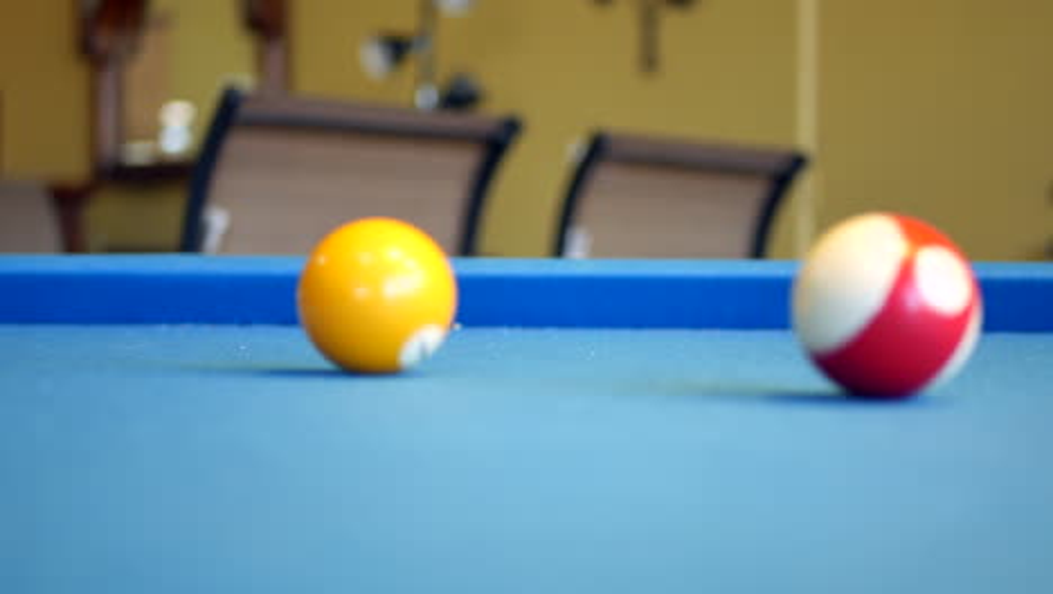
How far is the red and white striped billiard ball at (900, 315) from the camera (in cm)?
83.5
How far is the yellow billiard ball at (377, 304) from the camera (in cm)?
89.0
